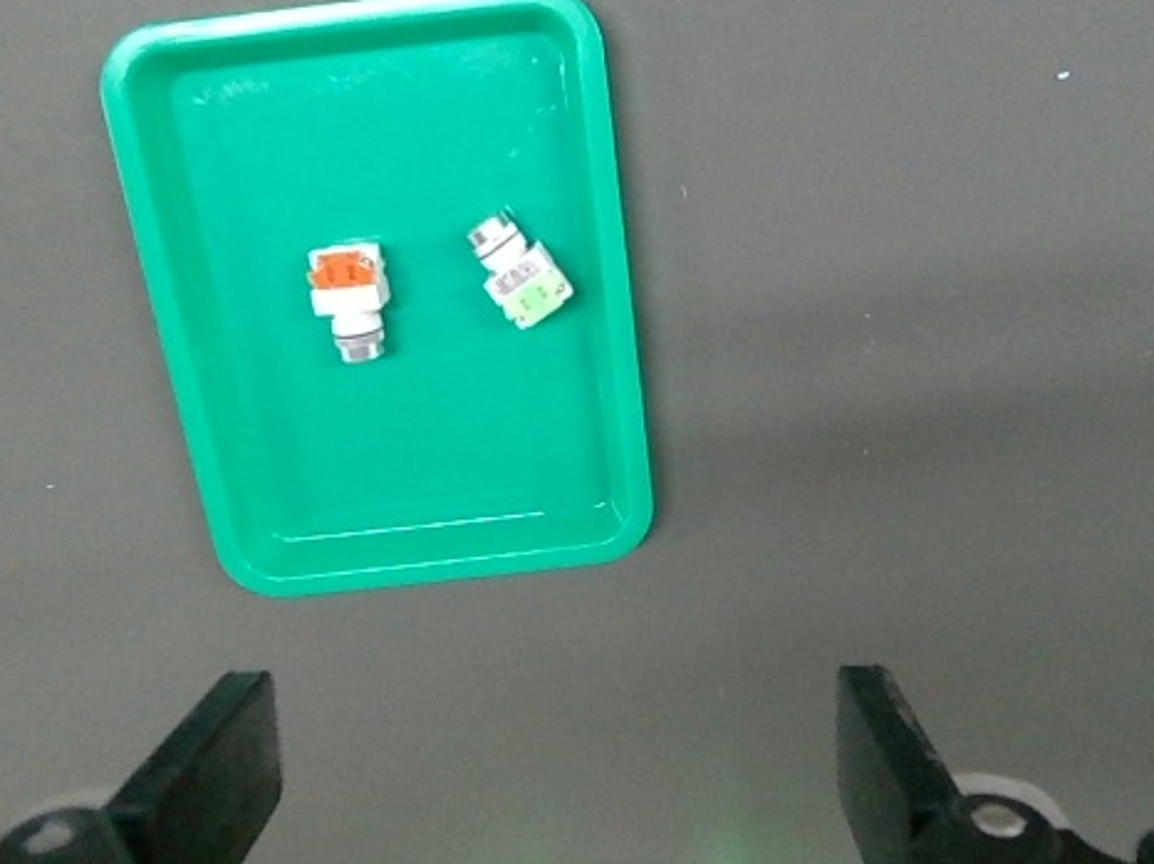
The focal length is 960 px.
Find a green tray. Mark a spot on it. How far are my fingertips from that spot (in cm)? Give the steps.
Where the fingertips would meet: at (561, 732), depth ≈ 16.4 cm
Green tray: at (479, 451), depth ≈ 58.7 cm
Forward = object depth - fingertip depth = 58.7 - 16.4 = 42.3 cm
Right of the fingertips ≈ -7.7 cm
Down from the fingertips ≈ -1.2 cm
Distance = sqrt(forward^2 + right^2 + down^2) = sqrt(42.3^2 + (-7.7)^2 + (-1.2)^2) = 43.0 cm
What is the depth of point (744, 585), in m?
0.62
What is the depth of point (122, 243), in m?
0.55
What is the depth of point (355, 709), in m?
0.64
